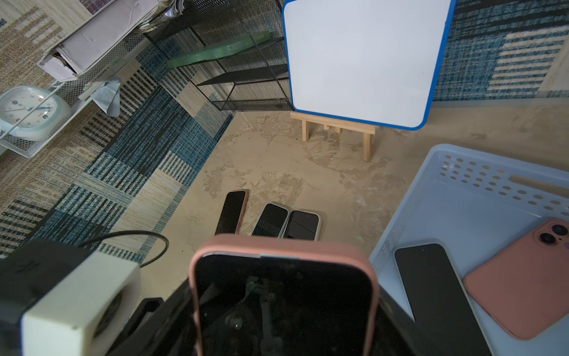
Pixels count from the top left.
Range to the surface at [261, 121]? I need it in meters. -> I'd estimate 0.724 meters.
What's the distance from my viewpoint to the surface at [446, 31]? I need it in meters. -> I'd estimate 0.264 meters.
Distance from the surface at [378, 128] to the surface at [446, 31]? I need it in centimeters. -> ~23.4 centimeters
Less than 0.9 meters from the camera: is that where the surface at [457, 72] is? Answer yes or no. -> Yes
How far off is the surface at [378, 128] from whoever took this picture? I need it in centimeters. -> 48.6 centimeters or so.
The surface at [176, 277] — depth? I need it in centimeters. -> 54.1 centimeters.
